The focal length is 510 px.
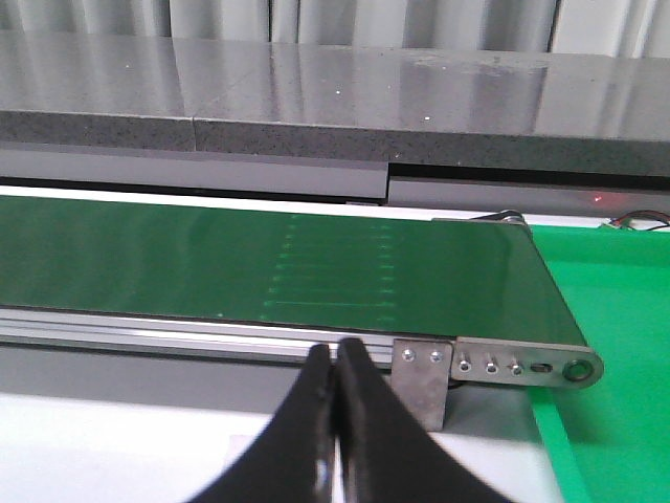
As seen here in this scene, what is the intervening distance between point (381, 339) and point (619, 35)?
0.91 m

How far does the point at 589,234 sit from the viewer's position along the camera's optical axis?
1.548 feet

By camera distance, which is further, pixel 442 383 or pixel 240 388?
pixel 240 388

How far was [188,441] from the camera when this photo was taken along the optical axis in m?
0.31

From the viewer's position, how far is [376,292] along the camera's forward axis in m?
0.33

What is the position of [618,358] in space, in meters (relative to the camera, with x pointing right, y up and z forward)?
(0.196, -0.083, 0.363)

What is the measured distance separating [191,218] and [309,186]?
19.9cm

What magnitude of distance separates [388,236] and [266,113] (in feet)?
0.85

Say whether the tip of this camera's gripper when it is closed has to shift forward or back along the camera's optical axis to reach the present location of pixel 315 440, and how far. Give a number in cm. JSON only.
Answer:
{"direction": "back", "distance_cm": 4.2}

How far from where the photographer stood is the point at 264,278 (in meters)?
0.34

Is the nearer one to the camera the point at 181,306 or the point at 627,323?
the point at 181,306

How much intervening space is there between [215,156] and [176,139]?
0.144 feet

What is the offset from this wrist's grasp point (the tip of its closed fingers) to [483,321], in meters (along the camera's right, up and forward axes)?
(0.083, -0.015, 0.182)

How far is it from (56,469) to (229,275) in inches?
5.73

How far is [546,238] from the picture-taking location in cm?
47.5

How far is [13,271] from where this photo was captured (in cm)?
34.0

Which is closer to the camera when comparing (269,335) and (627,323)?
(269,335)

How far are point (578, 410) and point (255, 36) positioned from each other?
2.914 feet

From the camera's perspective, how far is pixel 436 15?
965 millimetres

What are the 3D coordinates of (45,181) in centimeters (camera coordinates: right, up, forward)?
(-34.6, 6.9, 60.9)

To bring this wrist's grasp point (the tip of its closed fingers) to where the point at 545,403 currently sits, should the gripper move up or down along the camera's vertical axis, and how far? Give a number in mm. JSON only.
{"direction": "down", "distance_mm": 60}

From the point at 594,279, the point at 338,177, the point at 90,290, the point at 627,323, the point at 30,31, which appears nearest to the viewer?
the point at 90,290

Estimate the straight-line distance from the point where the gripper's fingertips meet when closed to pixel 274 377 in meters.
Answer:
0.25

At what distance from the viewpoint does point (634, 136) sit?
0.53 meters

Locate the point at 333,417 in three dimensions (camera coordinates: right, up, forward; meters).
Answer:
(-0.001, -0.029, 0.085)

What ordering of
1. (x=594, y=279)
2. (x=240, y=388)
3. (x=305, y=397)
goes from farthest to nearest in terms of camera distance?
(x=594, y=279) > (x=240, y=388) > (x=305, y=397)

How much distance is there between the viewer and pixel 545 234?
474 mm
